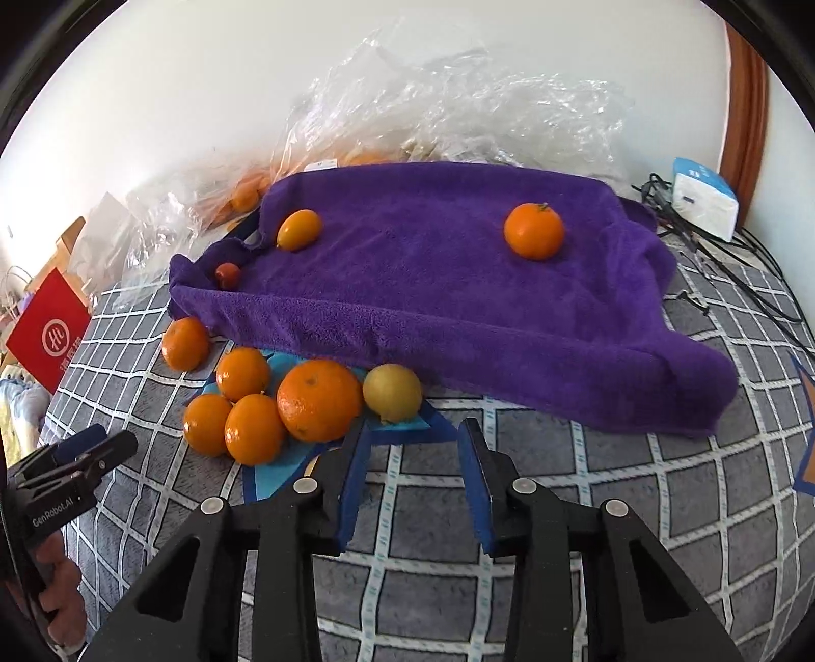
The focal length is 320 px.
**Question:** An arrow in the image starts at the small red fruit seen at (227, 275) and ends at the yellow fruit seen at (392, 392). Ignoring vertical movement, which way does it point, right or left?
**Answer:** right

**Question:** Using screen coordinates where y increases downward, is the dy needed to move a cursor from the yellow fruit seen at (392, 392) to the small red fruit seen at (227, 275) positive or negative?
**Answer:** negative

**Question:** Sweeping your eyes across from the left edge, would the small red fruit seen at (227, 275) be seen after or before the midpoint?
**Answer:** before

**Question:** If someone wrongly assumed the yellow fruit seen at (392, 392) and the oval kumquat were equally far from the camera, would they overestimate or underestimate how big the oval kumquat is compared with the yellow fruit seen at (392, 392)?
**Answer:** underestimate

